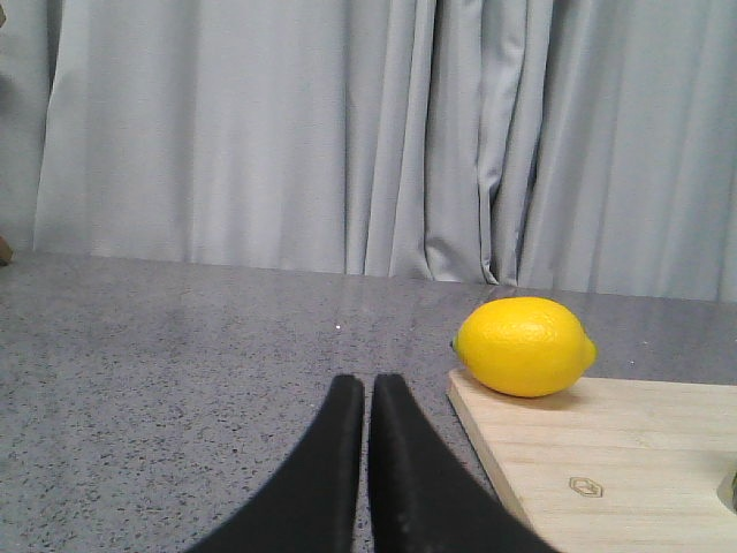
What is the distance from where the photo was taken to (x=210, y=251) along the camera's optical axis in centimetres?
71.1

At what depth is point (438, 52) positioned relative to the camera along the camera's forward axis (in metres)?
0.68

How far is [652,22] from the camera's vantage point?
0.74 meters

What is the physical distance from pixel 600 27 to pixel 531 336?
1.641 ft

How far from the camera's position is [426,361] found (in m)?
0.48

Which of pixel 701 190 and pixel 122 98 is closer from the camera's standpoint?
pixel 122 98

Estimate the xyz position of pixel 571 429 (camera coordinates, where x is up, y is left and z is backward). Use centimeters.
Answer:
(-10.7, -12.3, -34.8)

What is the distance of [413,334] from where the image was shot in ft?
1.76

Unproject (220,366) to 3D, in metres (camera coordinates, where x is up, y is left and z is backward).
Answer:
(-0.085, 0.111, -0.426)

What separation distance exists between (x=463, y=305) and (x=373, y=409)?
556 mm

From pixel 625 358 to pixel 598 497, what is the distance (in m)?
0.28

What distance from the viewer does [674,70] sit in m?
0.74

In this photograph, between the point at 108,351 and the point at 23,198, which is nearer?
the point at 108,351

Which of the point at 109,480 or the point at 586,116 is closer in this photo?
the point at 109,480

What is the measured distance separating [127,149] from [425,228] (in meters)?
0.37

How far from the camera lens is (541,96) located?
2.249 ft

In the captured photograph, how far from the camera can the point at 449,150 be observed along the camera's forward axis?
0.69 m

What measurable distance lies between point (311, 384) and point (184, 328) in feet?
0.47

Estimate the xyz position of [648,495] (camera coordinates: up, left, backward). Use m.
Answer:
(-0.122, -0.141, -0.288)

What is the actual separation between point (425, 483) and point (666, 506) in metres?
0.26

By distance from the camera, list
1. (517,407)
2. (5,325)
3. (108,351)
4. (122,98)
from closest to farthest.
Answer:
(517,407), (108,351), (5,325), (122,98)

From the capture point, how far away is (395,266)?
727mm

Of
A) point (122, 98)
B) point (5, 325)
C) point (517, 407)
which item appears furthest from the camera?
point (122, 98)
